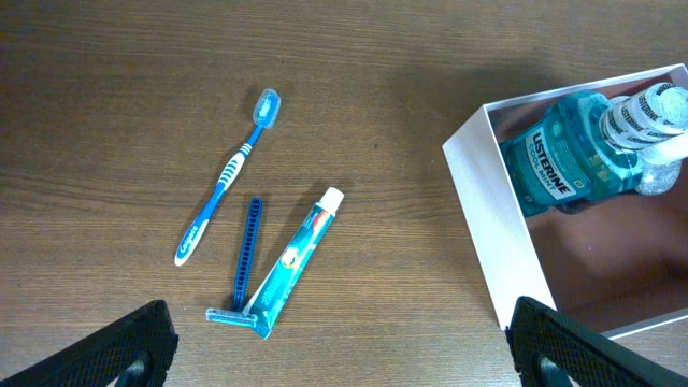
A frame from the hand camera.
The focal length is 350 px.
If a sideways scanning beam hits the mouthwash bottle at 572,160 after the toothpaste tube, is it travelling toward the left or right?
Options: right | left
right
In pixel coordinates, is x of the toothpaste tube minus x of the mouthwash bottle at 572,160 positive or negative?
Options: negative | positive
negative
